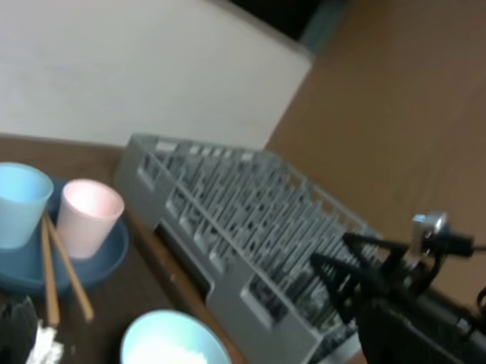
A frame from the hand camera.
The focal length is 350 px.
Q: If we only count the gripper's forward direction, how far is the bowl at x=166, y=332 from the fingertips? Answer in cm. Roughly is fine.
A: 21 cm.
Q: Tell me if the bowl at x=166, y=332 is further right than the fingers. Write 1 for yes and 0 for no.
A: 0
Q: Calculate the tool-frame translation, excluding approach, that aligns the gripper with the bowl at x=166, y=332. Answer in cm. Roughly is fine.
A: 3 cm to the left, 23 cm down.
